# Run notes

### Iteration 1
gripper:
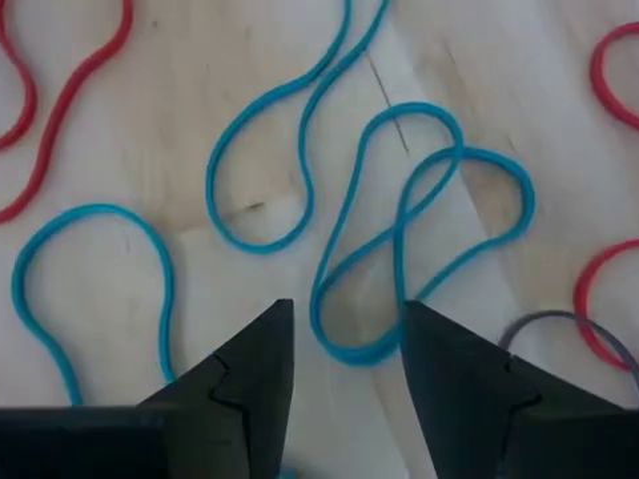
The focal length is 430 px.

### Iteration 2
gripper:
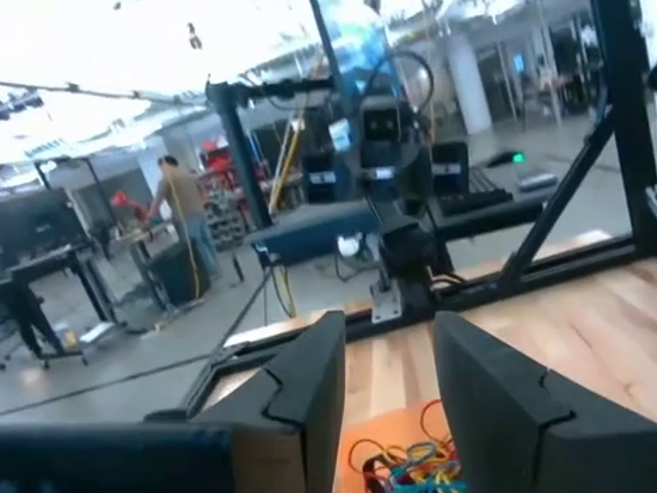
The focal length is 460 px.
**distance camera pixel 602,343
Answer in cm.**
49.3

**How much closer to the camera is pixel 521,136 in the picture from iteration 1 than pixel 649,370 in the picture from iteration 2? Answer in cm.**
30.2

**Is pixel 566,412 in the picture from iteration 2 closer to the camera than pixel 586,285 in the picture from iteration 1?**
yep

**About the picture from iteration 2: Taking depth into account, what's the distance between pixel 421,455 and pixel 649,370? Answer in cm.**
24.1

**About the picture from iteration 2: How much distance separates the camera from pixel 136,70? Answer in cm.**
383.5

